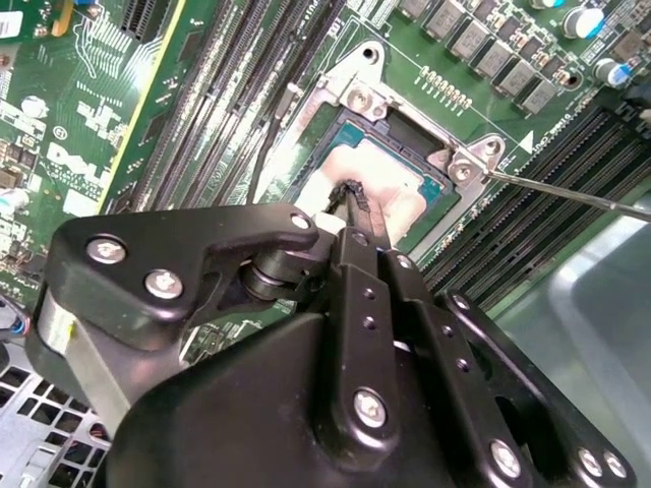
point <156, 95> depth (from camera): 11.9 cm
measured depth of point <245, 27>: 13.0 cm
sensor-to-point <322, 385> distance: 7.0 cm
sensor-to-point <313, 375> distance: 7.4 cm
